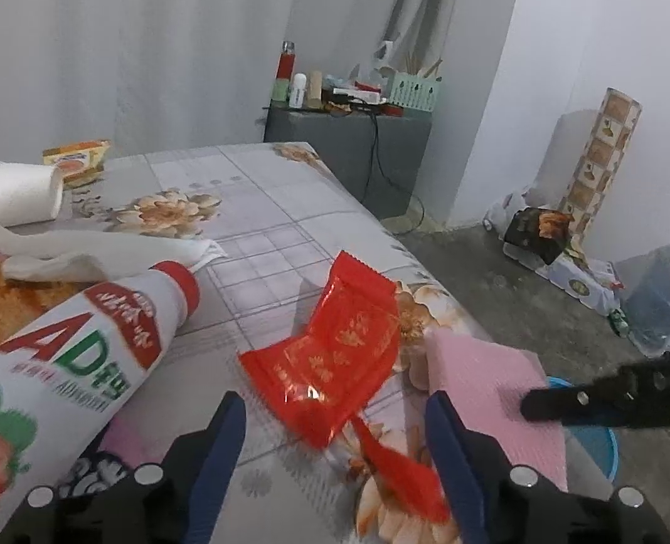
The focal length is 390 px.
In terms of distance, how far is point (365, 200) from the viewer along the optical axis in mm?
1315

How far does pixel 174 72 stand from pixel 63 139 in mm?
344

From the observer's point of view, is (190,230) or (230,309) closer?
(230,309)

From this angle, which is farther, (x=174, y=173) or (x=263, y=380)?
(x=174, y=173)

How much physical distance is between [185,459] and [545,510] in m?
0.08

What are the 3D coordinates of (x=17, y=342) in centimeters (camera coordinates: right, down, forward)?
(-13.2, 2.6, 11.9)

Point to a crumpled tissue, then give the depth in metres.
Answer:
(78, 254), 0.202 metres

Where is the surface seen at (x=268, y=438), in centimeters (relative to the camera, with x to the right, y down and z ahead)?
(-3.4, 8.6, 18.5)

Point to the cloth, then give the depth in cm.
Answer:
[492,387], 20.3 cm

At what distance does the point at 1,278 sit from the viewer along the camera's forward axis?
17.5 cm

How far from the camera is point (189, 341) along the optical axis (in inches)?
8.92

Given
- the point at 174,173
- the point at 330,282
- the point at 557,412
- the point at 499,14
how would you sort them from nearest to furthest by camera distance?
the point at 557,412, the point at 330,282, the point at 174,173, the point at 499,14

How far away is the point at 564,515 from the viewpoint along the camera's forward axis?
0.06 m

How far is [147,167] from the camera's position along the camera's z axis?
42.8 cm

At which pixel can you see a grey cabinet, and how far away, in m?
[350, 150], 1.145 m

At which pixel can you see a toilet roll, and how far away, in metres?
(17, 193), 0.267 metres

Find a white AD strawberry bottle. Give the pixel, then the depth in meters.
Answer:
[42,387], 0.110 meters

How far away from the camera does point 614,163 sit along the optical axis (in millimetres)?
1183

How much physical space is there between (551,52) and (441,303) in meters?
1.49

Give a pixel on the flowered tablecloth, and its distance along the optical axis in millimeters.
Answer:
(266, 237), 337 millimeters

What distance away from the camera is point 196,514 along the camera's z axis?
6.5cm

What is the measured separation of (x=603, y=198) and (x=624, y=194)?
103mm

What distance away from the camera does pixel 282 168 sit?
0.47m
